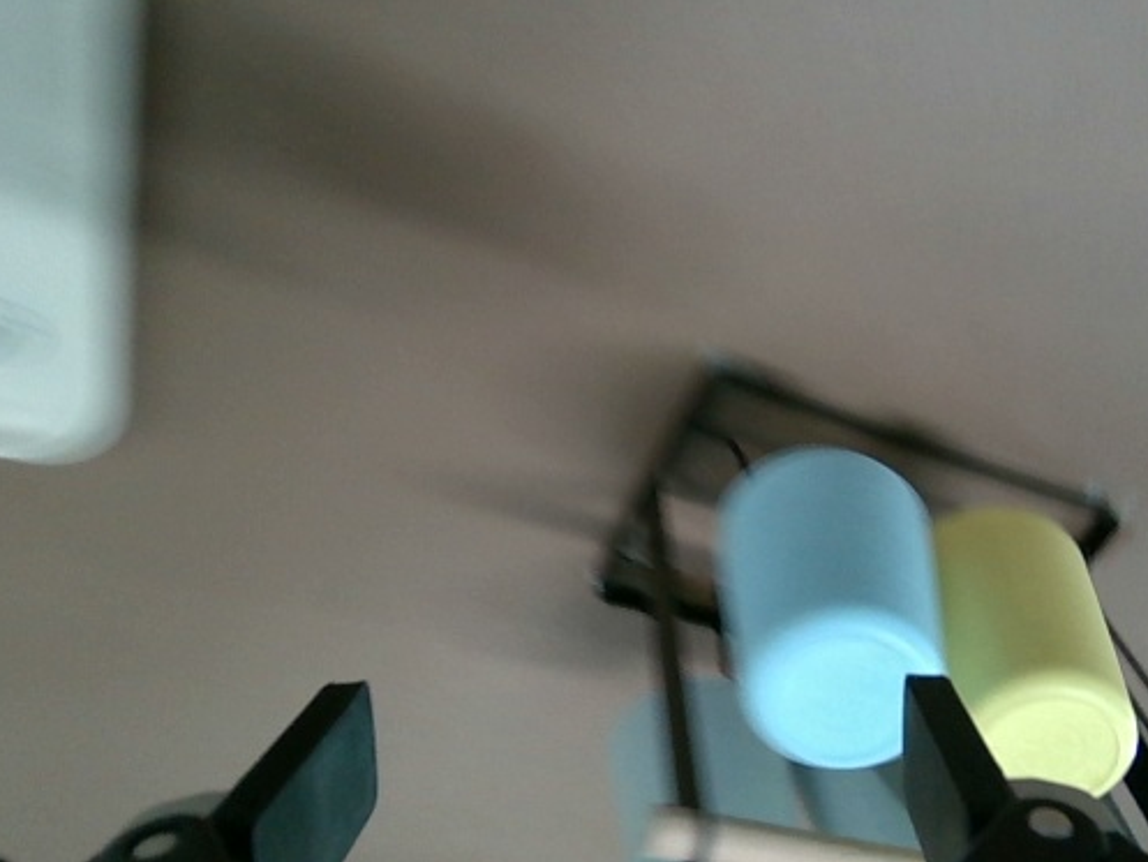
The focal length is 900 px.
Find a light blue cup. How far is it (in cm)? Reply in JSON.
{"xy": [828, 590], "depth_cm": 25.5}
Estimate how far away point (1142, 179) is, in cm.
36.4
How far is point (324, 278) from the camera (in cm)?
34.0
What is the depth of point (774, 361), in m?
0.384
